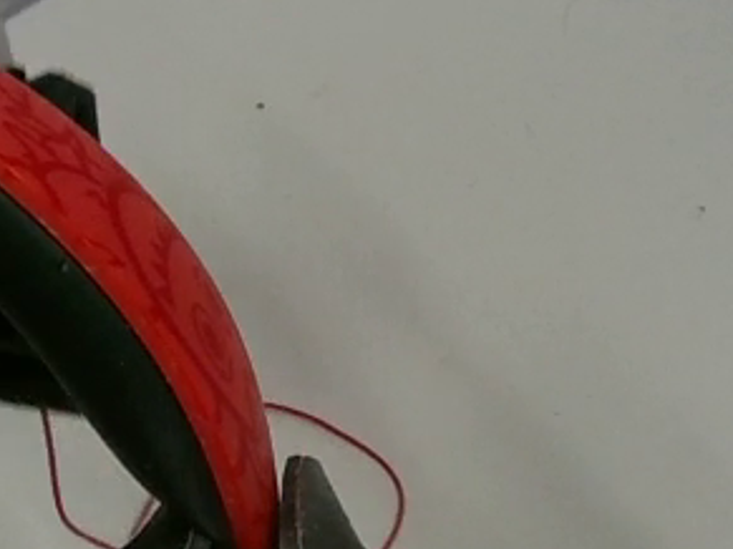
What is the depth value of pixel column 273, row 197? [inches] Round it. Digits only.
26
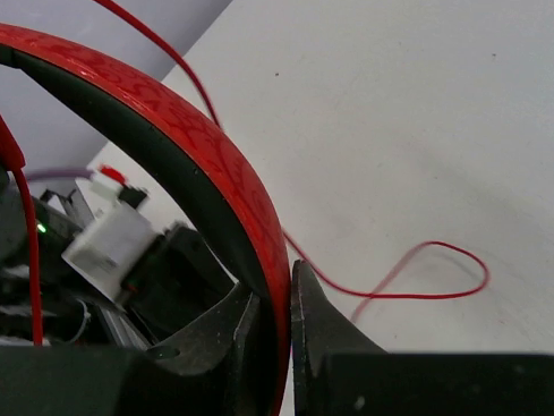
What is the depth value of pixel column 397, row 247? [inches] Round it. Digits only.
18
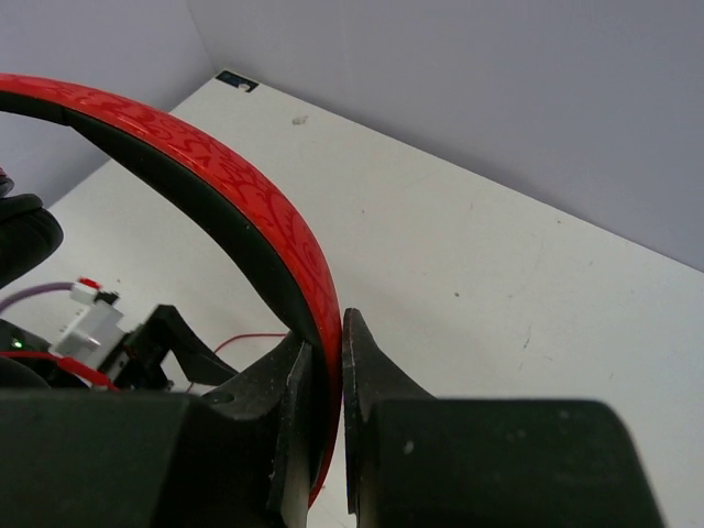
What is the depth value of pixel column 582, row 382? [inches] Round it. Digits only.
21
